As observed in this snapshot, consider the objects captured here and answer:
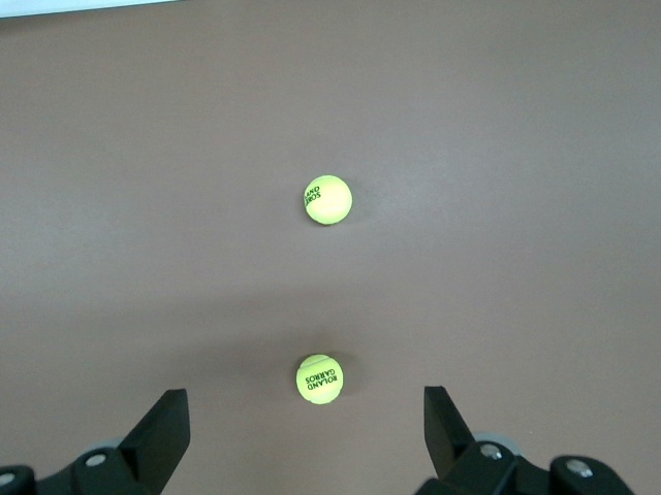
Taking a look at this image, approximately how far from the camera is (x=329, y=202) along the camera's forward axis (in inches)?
21.15

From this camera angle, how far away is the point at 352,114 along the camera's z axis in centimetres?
59.2

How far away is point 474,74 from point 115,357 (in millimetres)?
692

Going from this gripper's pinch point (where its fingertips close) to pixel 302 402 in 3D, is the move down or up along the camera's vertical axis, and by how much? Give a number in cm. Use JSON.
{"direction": "down", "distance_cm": 17.6}

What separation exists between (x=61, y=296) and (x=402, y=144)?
0.57 metres

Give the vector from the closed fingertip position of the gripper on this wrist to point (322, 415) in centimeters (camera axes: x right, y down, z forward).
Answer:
(-0.5, 19.5, 44.7)

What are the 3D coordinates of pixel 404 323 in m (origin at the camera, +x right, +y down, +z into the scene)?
(0.108, 0.112, 0.603)

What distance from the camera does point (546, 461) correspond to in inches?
23.86

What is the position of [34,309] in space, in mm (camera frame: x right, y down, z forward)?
(-460, 94, 611)

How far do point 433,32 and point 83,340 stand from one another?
706 mm

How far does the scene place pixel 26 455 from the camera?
61.9 cm

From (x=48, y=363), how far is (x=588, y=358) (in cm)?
82.9

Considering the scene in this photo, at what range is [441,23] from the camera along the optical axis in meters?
0.58

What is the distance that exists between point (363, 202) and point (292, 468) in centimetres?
42.4

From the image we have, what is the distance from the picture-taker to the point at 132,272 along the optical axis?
23.87 inches

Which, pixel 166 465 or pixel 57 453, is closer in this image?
pixel 166 465

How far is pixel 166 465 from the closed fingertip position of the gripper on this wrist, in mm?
57

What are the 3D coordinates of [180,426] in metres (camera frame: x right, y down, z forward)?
(-0.055, 0.063, 0.142)

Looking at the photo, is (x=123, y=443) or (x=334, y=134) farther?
(x=334, y=134)

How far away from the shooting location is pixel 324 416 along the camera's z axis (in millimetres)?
611

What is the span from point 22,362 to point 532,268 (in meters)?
0.80

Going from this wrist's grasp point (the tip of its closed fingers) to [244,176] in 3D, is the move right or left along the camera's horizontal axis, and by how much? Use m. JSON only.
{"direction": "left", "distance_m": 0.122}

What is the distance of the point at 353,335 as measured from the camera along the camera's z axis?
1.984 ft

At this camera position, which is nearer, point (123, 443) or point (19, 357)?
point (123, 443)

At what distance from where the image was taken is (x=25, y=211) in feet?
1.99
